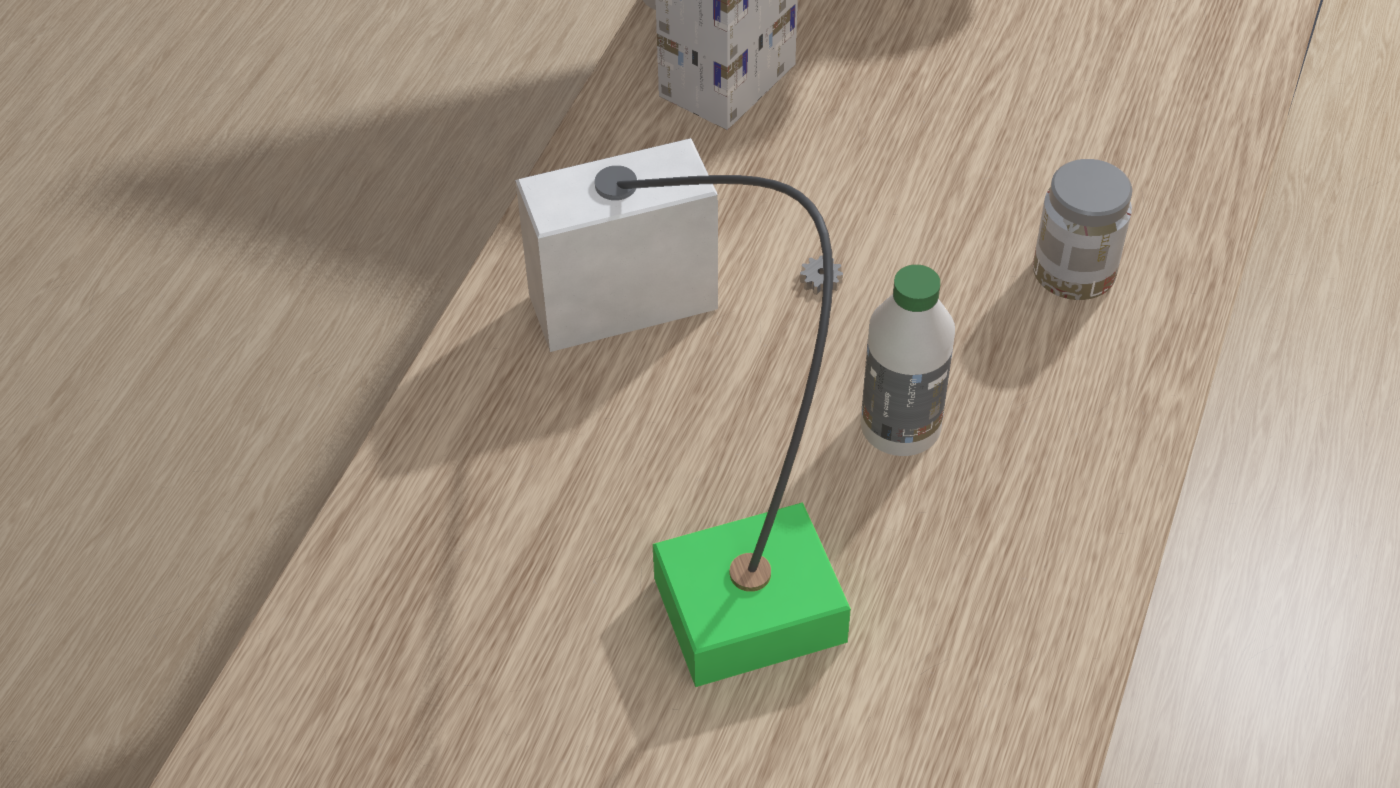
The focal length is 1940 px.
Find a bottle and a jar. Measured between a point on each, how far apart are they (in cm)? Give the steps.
Bottle: at (907, 365), depth: about 127.3 cm
Jar: at (1083, 229), depth: about 137.8 cm
Offset across the image: about 16.8 cm
Depth offset = 137.8 - 127.3 = 10.5 cm
Distance = sqrt(offset across the image^2 + depth offset^2) = sqrt(16.8^2 + 10.5^2) = 19.8 cm
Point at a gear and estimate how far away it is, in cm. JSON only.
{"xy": [815, 275], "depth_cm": 144.4}
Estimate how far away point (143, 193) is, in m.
2.389
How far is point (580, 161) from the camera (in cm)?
153.6
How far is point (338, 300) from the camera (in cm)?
227.5
